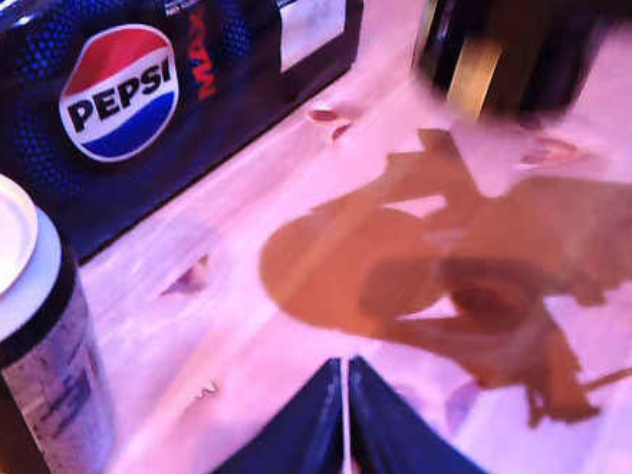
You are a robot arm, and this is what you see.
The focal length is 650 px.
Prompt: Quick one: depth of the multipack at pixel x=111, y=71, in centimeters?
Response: 25.7

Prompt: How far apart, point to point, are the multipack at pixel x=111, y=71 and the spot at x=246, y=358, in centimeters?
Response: 12.8

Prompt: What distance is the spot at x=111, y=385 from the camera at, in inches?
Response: 10.2

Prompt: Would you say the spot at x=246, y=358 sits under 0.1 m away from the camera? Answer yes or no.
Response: No

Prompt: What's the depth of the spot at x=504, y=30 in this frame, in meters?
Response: 0.209

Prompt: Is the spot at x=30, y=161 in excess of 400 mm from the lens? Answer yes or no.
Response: No

